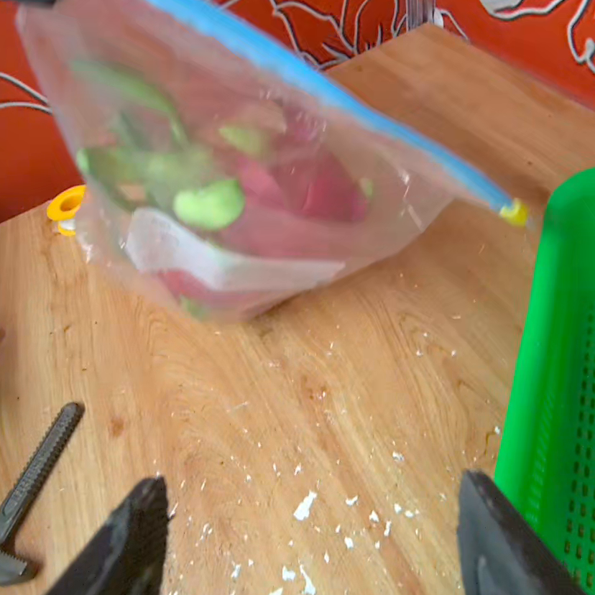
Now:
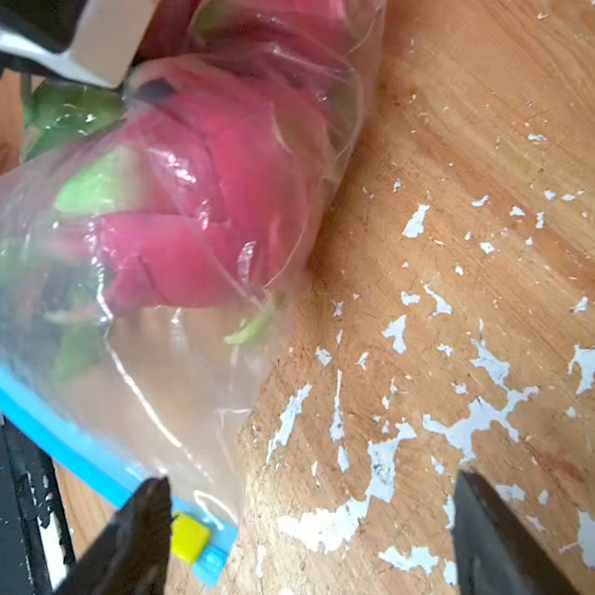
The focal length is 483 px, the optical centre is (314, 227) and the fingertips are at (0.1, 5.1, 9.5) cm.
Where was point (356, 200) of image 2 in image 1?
[267, 474]
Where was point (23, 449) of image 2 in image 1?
out of view
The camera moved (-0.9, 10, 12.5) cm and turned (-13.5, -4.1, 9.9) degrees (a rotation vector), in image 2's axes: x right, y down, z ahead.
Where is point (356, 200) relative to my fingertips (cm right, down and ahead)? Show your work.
Same point in image 1: (267, 474)
Lens distortion: small, but non-square pixels can throw off triangulation
Depth ≈ 27.3 cm
Right of the camera = (x − centre x) × depth ÷ focal length = (356 − 314) × 27.3 ÷ 483 = 2.4 cm
Down from the camera = (y − centre y) × depth ÷ focal length = (200 − 227) × 27.3 ÷ 483 = -1.5 cm
Offset = (right, down, depth) − fingertips = (2.4, -1.5, 27.3) − (0.1, 5.1, 9.5) = (2.3, -6.6, 17.8) cm
Between the fingers? no
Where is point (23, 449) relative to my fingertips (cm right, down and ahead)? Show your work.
Same point in image 1: out of view, so can't triangulate
Depth ≈ 27.4 cm
Right of the camera ≈ -16.5 cm
Down from the camera ≈ 11.8 cm
Offset = (right, down, depth) − fingertips = (-16.5, 11.8, 27.4) − (0.1, 5.1, 9.5) = (-16.6, 6.7, 17.9) cm
Between the fingers? no
